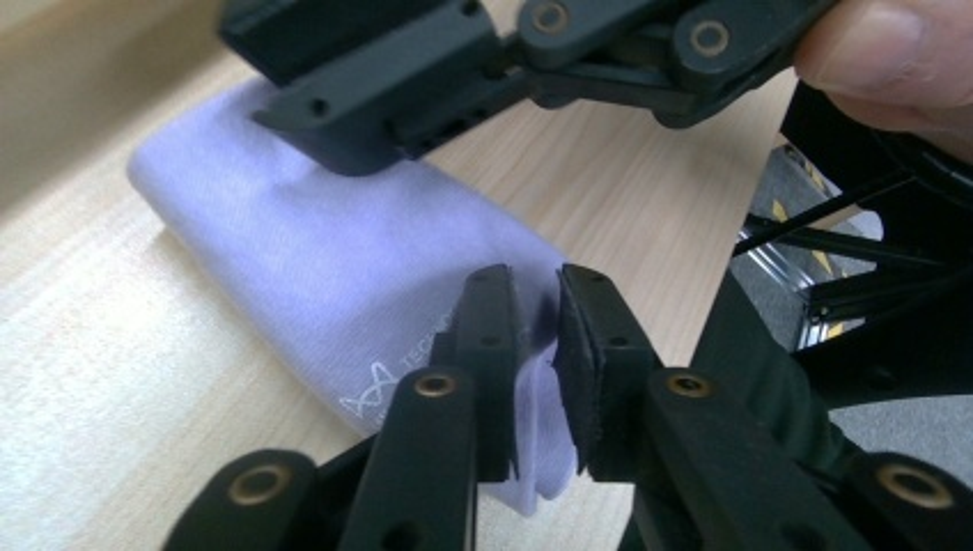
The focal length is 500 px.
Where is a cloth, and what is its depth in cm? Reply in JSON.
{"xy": [338, 255], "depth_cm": 8.2}
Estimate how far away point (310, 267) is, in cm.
8.0
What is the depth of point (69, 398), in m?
0.094
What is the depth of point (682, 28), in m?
0.073
